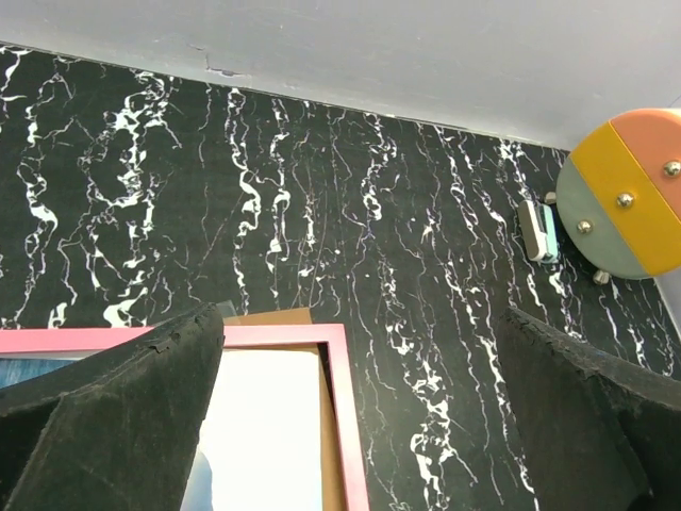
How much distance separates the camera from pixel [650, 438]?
Roughly 6.7 cm from the viewpoint.
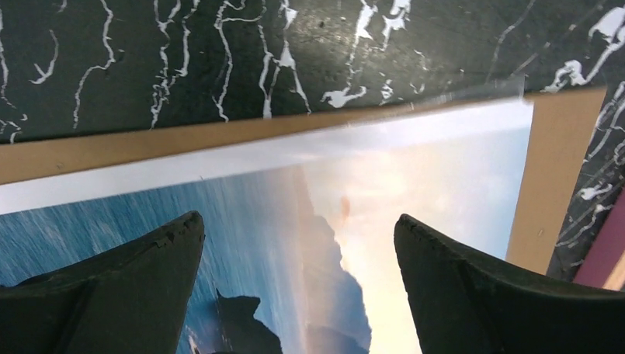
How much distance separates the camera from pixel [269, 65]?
Roughly 16.8 cm from the viewpoint.
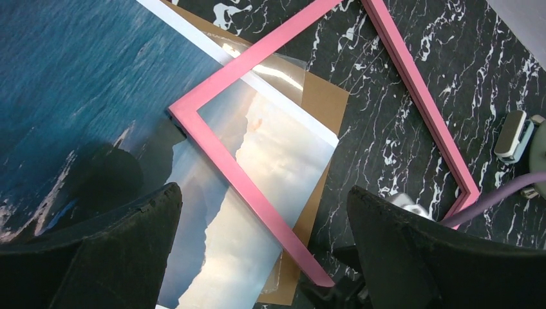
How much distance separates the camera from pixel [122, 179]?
Roughly 28.6 cm from the viewpoint.
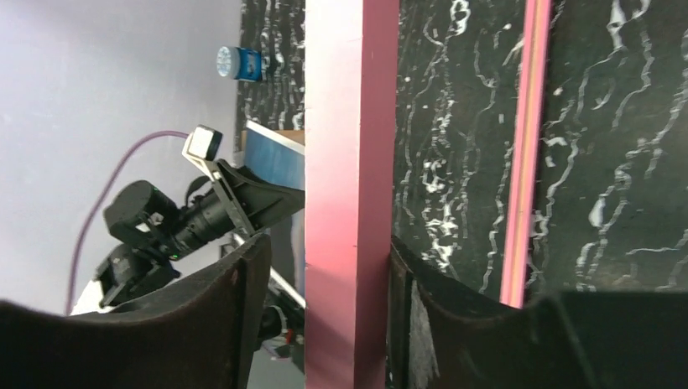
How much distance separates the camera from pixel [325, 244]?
Roughly 12.7 cm from the viewpoint.
